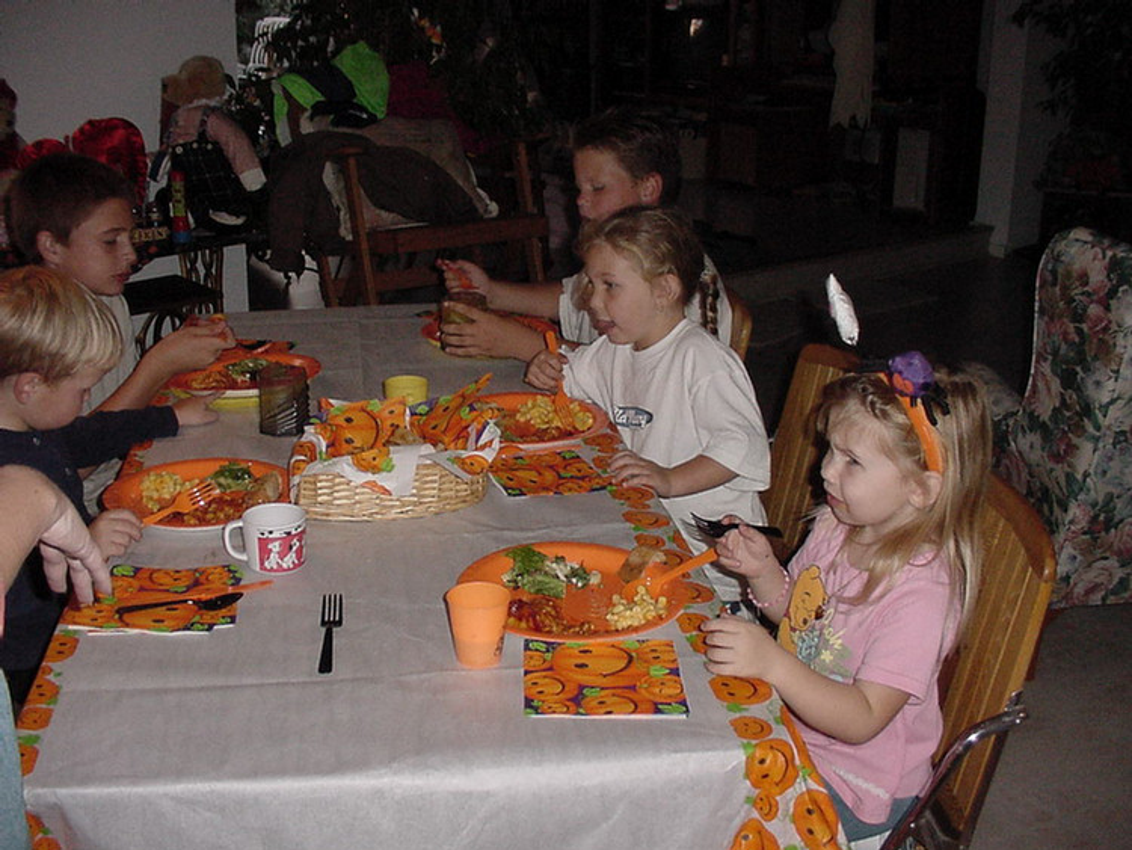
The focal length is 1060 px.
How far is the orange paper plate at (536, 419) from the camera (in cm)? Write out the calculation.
Endpoints: (496, 419), (608, 419)
Actual size ≈ 21.0 cm
Size in pixels = 608 − 496 = 112 px
Depth = focal length × actual size ÷ size in pixels = 1060 × 21.0 ÷ 112 = 198.8 cm
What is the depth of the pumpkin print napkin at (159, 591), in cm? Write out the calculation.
Endpoints: (64, 611), (236, 610)
Actual size ≈ 21.0 cm
Size in pixels = √((236 − 64)² + (611 − 610)²) = 172 px
Depth = focal length × actual size ÷ size in pixels = 1060 × 21.0 ÷ 172 = 129.4 cm
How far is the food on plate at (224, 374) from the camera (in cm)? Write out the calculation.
Endpoints: (189, 379), (258, 375)
Actual size ≈ 14.4 cm
Size in pixels = √((258 − 189)² + (379 − 375)²) = 69 px
Depth = focal length × actual size ÷ size in pixels = 1060 × 14.4 ÷ 69 = 221.2 cm
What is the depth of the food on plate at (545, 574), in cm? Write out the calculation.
Endpoints: (506, 553), (599, 577)
Actual size ≈ 12.5 cm
Size in pixels = √((599 − 506)² + (577 − 553)²) = 96 px
Depth = focal length × actual size ÷ size in pixels = 1060 × 12.5 ÷ 96 = 138.0 cm
